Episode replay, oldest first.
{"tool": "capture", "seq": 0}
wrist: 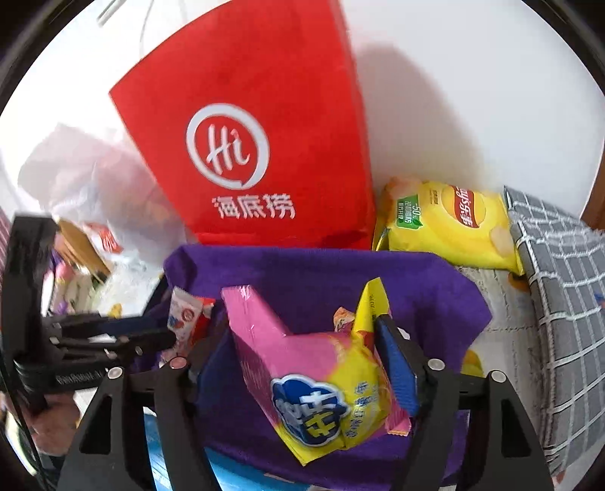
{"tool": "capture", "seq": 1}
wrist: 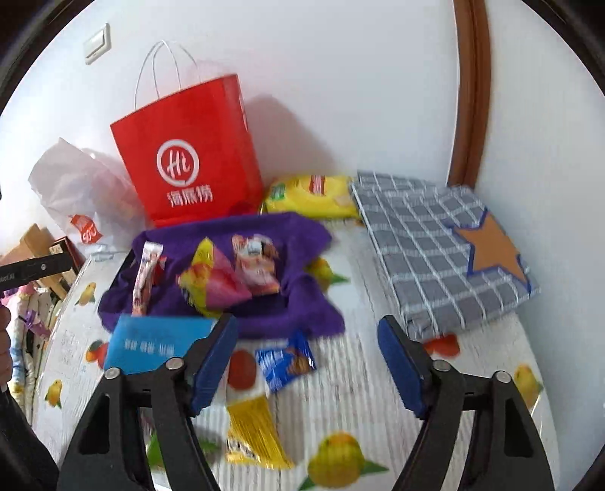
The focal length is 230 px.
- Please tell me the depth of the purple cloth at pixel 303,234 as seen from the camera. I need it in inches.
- 14.0 in.
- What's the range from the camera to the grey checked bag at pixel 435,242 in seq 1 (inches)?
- 13.0 in.
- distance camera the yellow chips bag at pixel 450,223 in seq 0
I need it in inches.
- 8.4 in.
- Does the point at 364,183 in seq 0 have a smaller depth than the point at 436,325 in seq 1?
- Yes.
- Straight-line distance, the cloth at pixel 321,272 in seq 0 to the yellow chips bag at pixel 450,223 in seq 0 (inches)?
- 5.9 in.
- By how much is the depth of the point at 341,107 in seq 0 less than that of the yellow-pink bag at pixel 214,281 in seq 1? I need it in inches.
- 5.3 in.
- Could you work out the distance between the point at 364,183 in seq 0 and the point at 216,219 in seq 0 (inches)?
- 6.8 in.
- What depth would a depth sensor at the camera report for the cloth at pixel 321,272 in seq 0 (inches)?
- 9.7 in.
